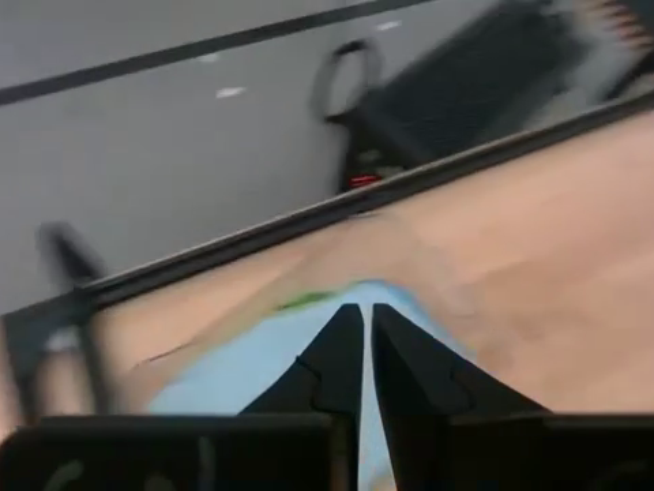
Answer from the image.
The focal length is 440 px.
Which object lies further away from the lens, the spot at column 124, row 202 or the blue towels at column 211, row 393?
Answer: the spot at column 124, row 202
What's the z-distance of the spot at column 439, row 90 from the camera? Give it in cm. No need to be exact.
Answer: roughly 93 cm
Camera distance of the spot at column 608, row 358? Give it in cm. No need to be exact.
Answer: roughly 45 cm
